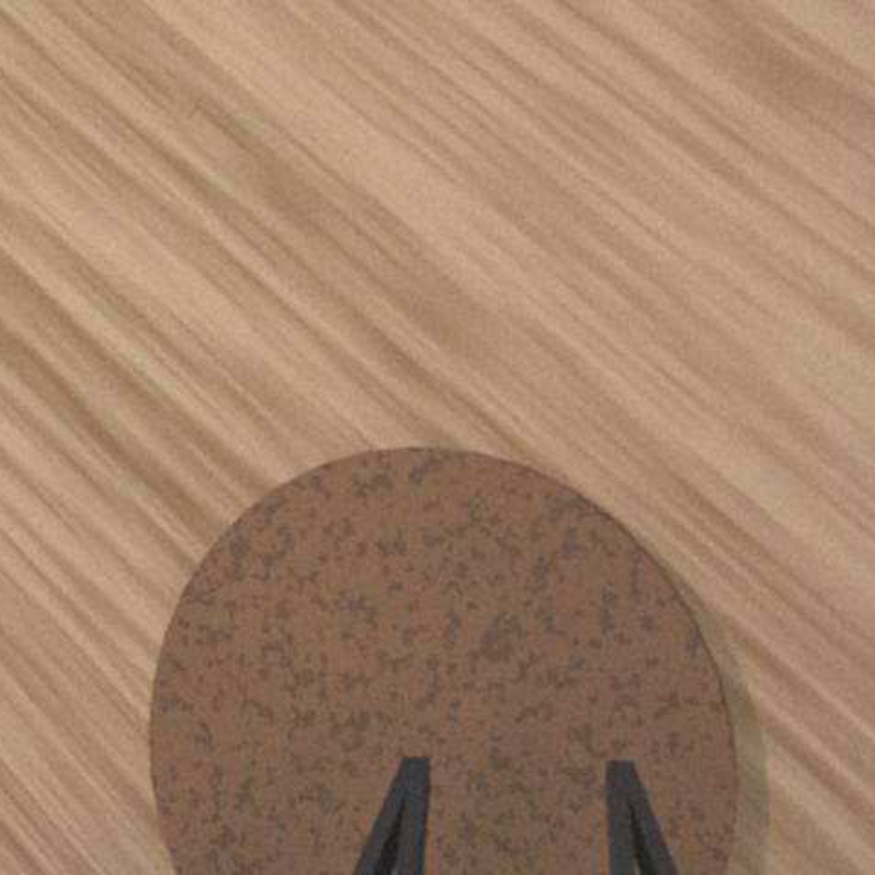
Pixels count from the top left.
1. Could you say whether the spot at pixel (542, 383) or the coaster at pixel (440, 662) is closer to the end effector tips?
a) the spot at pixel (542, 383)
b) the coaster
b)
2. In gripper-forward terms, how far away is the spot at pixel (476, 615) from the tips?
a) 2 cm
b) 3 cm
b)
